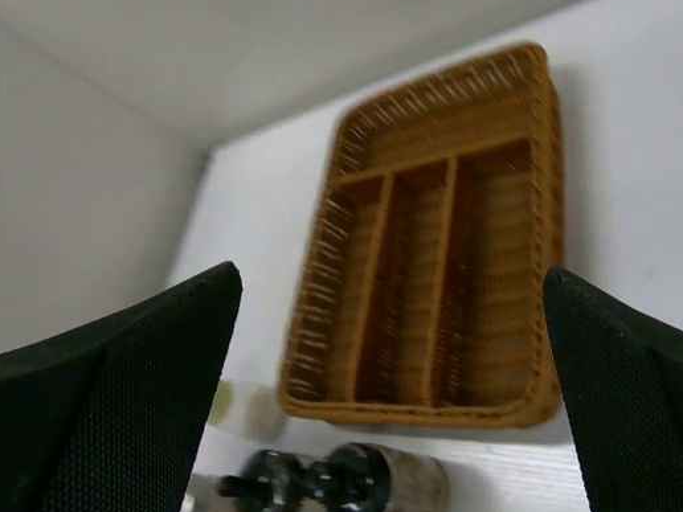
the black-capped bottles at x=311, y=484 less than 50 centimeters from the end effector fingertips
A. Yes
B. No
A.
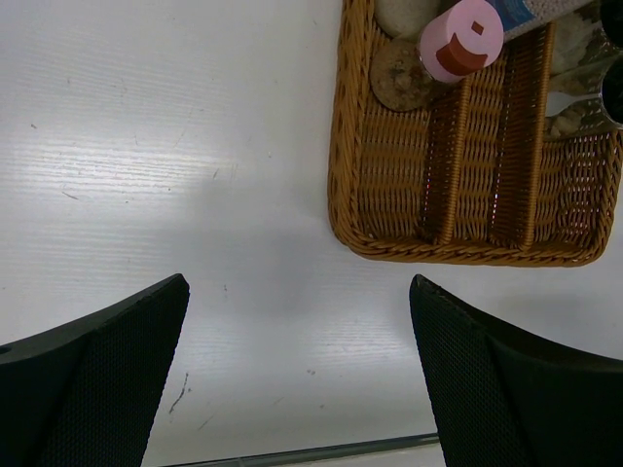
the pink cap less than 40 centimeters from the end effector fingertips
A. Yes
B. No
A.
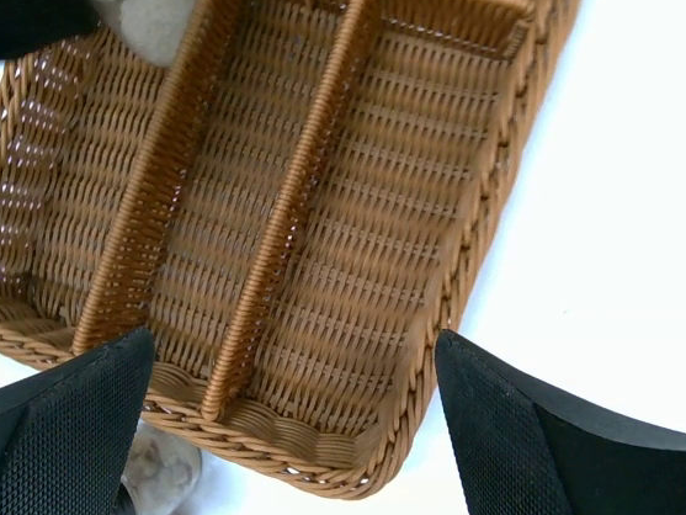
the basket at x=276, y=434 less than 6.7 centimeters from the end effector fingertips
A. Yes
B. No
B.
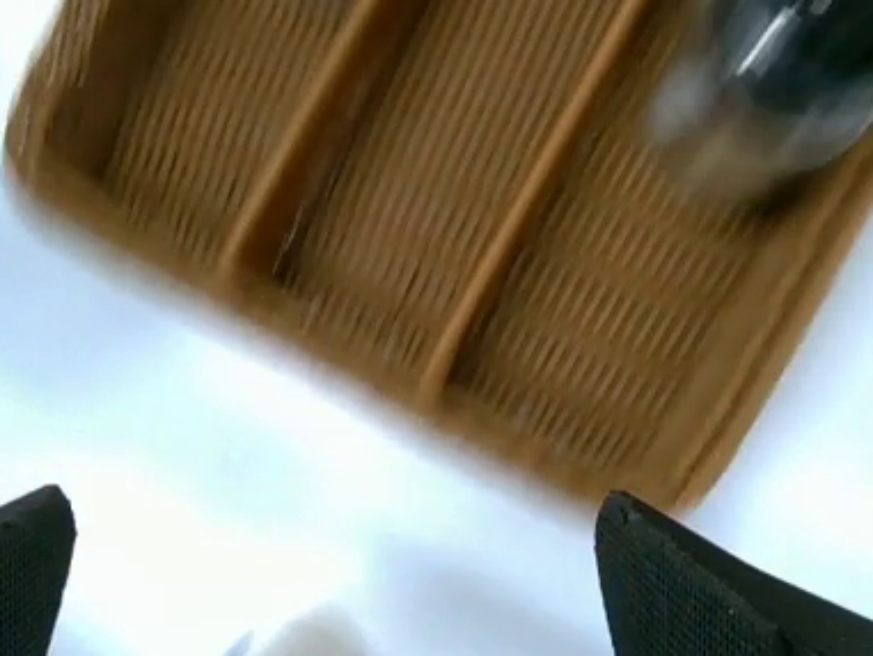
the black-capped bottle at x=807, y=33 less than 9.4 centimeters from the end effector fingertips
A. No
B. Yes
A.
